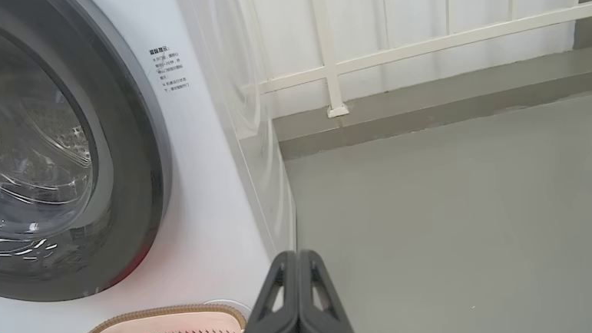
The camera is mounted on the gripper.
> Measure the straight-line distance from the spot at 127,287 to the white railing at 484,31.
135.6 centimeters
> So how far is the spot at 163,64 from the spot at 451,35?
118.9 centimeters
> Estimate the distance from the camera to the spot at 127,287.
58.3 centimeters
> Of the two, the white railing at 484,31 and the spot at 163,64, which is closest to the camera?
the spot at 163,64
